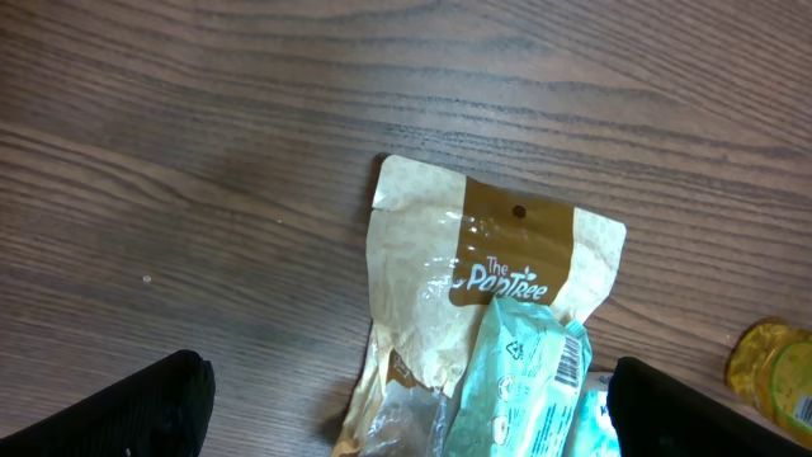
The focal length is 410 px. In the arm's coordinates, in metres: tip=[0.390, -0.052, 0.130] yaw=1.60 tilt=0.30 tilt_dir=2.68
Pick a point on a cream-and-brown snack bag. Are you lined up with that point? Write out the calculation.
Cream-and-brown snack bag: at (472, 241)
Where the gripper would land: (373, 258)
Error right in the picture ≈ 0.048 m
Error up in the picture ≈ 0.008 m
Picture right, in the arm's axes = (cos(yaw), sin(yaw)) = (cos(1.60), sin(1.60)) = (-0.029, 1.000)
Picture up, in the arm's axes = (-sin(yaw), cos(yaw)) = (-1.000, -0.029)
Move = error right × picture right + error up × picture up = 0.048 × (-0.029, 1.000) + 0.008 × (-1.000, -0.029) = (-0.009, 0.048) m
Goal = tip + move = (0.390, -0.052) + (-0.009, 0.048) = (0.381, -0.004) m
Distance to move = √((-0.009)² + 0.048²) = 0.049 m
Lined up (within 0.02 m)? 0.049 ≥ 0.02, so no
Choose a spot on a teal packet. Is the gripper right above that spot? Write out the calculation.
Teal packet: at (530, 359)
Where the gripper would land: (373, 258)
Error right in the picture ≈ 0.076 m
Error up in the picture ≈ -0.049 m
Picture right, in the arm's axes = (cos(yaw), sin(yaw)) = (cos(1.60), sin(1.60)) = (-0.029, 1.000)
Picture up, in the arm's axes = (-sin(yaw), cos(yaw)) = (-1.000, -0.029)
Move = error right × picture right + error up × picture up = 0.076 × (-0.029, 1.000) + (-0.049) × (-1.000, -0.029) = (0.047, 0.077) m
Goal = tip + move = (0.390, -0.052) + (0.047, 0.077) = (0.437, 0.025) m
Distance to move = √(0.047² + 0.077²) = 0.090 m
Lined up (within 0.02 m)? 0.090 ≥ 0.02, so no
